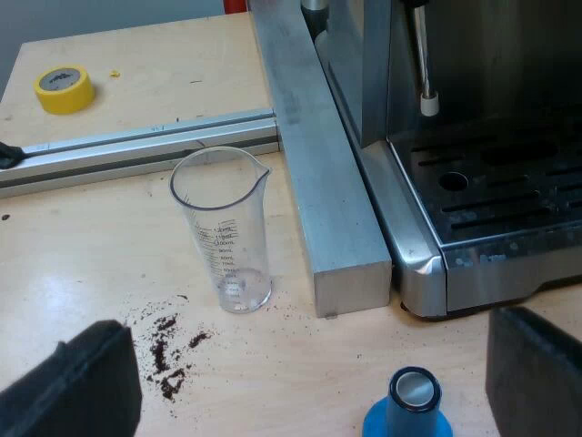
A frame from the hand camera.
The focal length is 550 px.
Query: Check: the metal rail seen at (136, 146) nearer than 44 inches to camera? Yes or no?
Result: yes
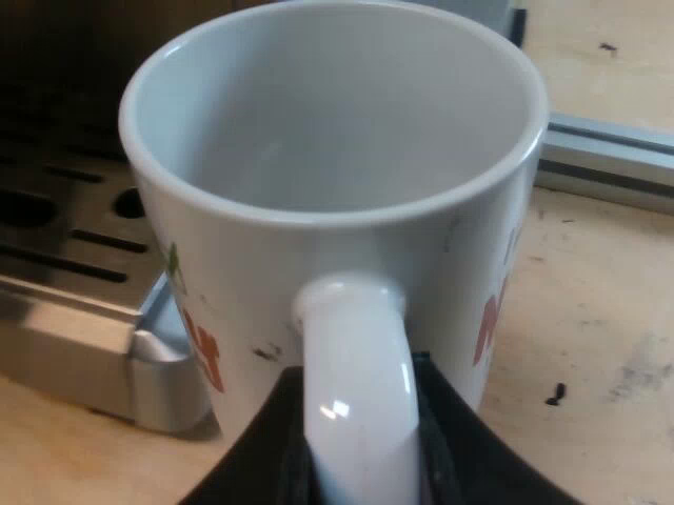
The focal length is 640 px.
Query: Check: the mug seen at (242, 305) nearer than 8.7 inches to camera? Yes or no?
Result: yes
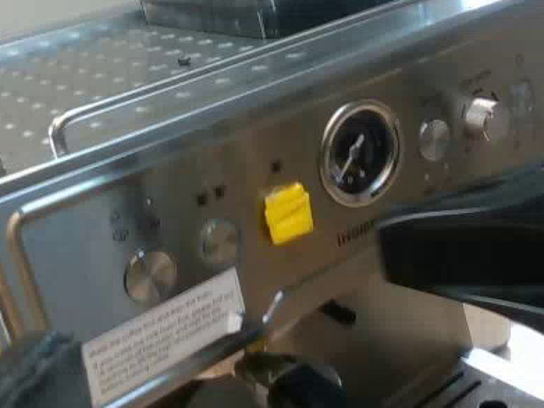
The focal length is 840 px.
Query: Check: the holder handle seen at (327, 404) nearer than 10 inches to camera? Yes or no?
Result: no
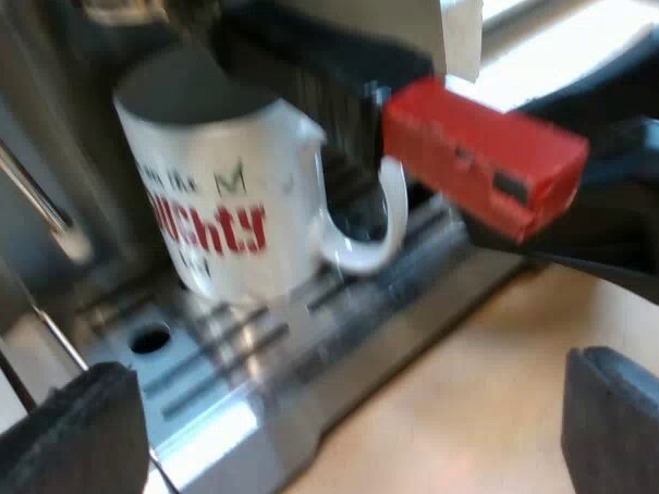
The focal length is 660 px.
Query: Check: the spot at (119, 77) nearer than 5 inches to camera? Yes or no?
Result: no
